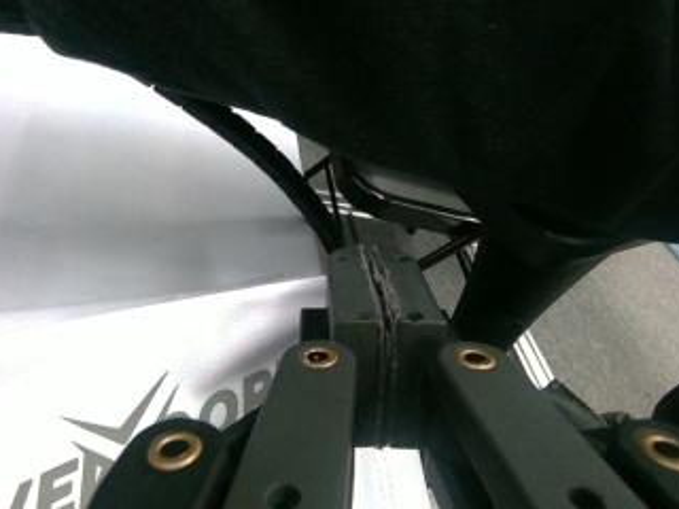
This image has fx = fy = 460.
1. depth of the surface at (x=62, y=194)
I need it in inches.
6.8 inches.
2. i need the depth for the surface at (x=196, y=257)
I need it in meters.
0.175 meters.
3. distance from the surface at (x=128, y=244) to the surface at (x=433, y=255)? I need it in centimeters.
64.5 centimeters.
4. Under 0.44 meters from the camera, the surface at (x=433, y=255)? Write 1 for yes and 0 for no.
0
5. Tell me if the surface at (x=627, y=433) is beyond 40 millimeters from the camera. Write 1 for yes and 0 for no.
1
